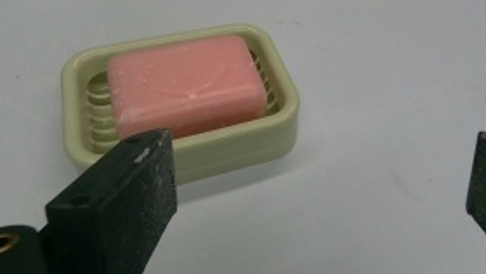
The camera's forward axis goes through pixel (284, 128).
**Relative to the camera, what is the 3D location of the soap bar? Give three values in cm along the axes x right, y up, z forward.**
(-5.0, 2.1, 19.1)

